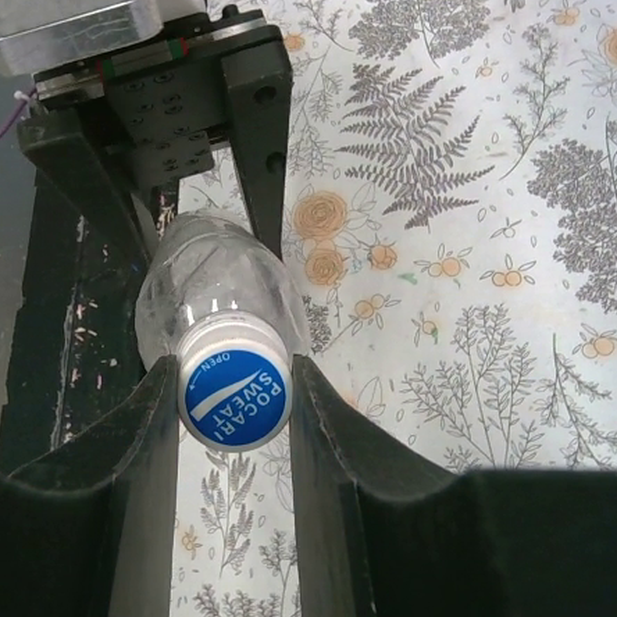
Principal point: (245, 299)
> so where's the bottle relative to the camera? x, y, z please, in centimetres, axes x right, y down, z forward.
(-0.5, 0.5, 14.2)
